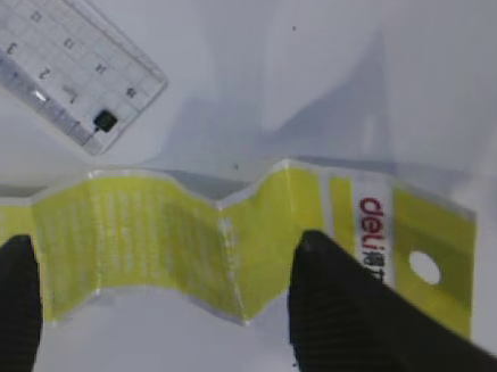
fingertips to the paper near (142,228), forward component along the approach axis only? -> about 3 centimeters
